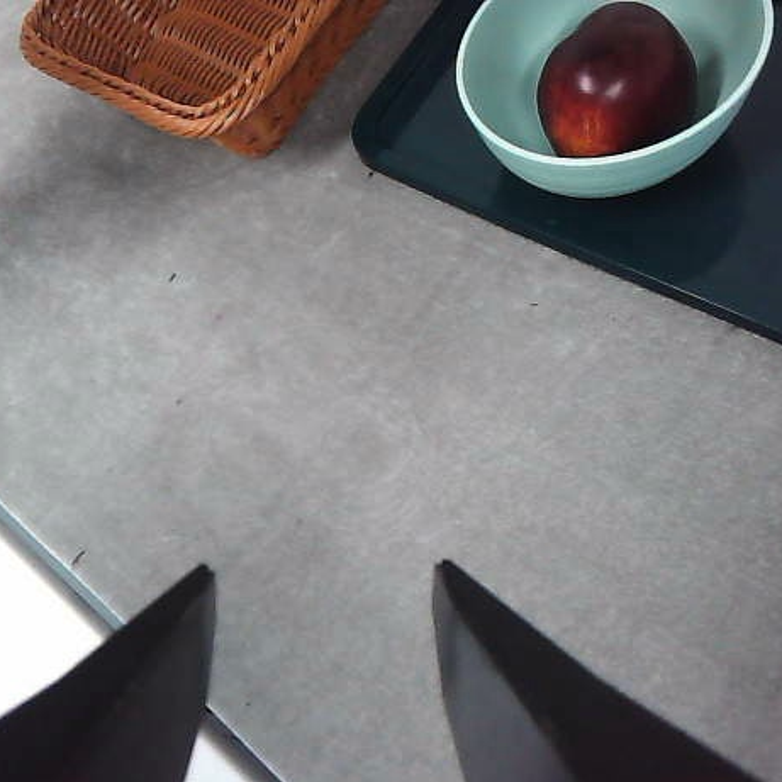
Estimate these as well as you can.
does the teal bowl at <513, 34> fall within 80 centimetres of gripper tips yes
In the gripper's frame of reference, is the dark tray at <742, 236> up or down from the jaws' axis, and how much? up by 2.2 centimetres
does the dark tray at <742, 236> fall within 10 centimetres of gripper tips no
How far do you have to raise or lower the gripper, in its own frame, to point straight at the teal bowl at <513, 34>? up by 10.3 centimetres
